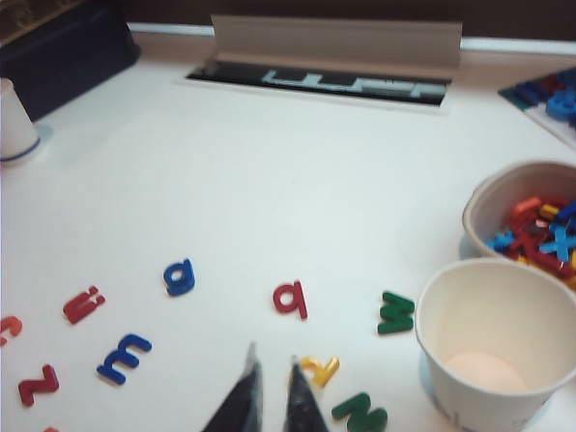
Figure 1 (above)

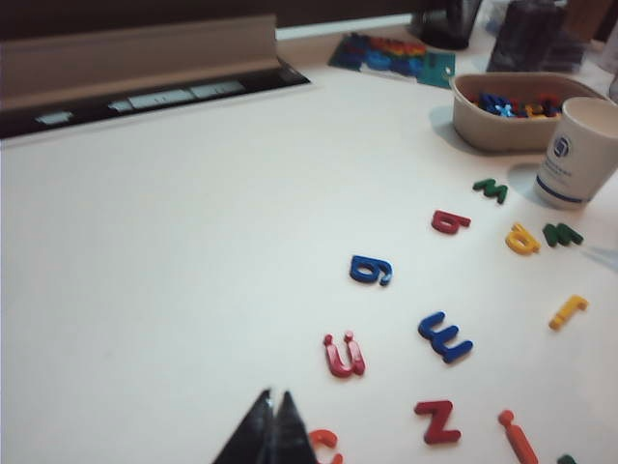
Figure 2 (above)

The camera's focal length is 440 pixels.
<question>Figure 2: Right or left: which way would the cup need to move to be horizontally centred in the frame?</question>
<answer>left</answer>
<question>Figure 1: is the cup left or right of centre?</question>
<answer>right</answer>
